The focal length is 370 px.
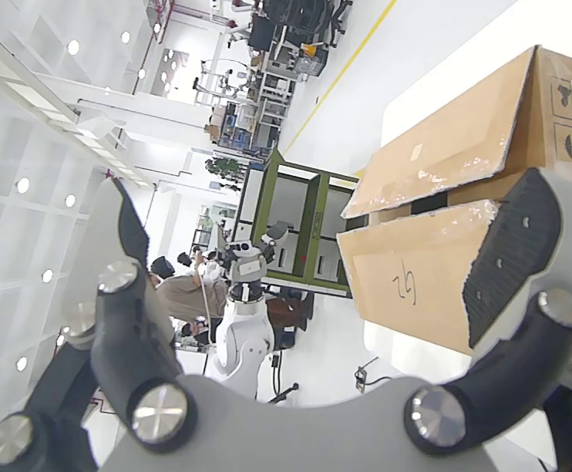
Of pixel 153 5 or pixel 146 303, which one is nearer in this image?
pixel 146 303

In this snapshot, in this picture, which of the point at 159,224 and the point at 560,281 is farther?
the point at 159,224

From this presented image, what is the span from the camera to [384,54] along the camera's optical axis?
108.02 inches

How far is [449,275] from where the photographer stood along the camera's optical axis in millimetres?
305

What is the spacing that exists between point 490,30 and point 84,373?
681mm

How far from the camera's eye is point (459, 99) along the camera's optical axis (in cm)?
32.8

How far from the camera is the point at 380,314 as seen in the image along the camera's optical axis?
0.447 m

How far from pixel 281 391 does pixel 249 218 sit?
6.546ft

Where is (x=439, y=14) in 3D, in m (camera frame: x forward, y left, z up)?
(1.914, -0.898, 1.296)

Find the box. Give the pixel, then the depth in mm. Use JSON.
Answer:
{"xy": [421, 245], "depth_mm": 339}

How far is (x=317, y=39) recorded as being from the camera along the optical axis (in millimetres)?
4679

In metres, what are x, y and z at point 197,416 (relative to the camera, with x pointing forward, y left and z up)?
(0.066, 0.014, -0.029)

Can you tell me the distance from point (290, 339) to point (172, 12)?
18.382 ft

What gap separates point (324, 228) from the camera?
2.325 metres

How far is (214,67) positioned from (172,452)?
6513 mm

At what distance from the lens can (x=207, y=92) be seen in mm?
5926

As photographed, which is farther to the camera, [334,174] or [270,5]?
[270,5]

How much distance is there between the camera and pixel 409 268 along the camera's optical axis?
0.364 meters
